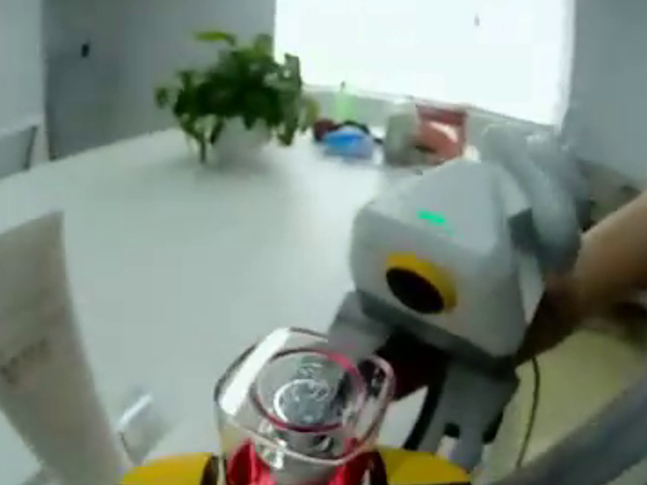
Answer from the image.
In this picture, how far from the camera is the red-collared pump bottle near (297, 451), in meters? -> About 0.081 meters from the camera.
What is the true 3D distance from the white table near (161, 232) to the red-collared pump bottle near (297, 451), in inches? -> It's about 20.8 inches.
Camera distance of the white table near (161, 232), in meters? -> Looks like 0.549 meters.
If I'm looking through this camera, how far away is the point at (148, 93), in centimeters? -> 259.3 centimeters or so.
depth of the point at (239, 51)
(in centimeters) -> Somewhere near 83.9 centimeters.
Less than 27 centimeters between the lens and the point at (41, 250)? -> yes
